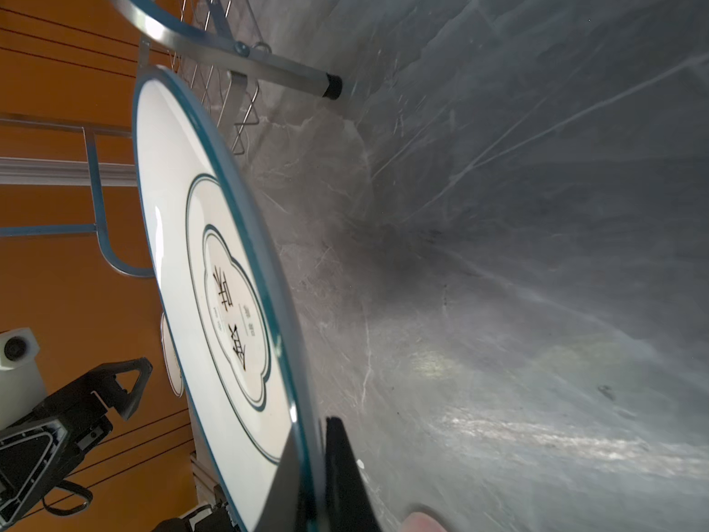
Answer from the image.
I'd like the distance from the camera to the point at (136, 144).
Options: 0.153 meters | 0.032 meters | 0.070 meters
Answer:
0.153 meters
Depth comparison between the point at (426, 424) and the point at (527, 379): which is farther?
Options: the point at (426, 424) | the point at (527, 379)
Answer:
the point at (426, 424)
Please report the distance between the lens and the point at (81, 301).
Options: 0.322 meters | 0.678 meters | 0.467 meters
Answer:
0.678 meters
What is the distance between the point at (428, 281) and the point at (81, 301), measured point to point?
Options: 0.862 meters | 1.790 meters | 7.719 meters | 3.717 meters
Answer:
0.862 meters
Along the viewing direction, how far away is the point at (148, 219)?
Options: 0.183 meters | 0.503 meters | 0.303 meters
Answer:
0.183 meters
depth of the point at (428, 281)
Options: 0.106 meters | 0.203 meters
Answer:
0.203 meters
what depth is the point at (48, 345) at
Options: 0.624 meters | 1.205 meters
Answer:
0.624 meters
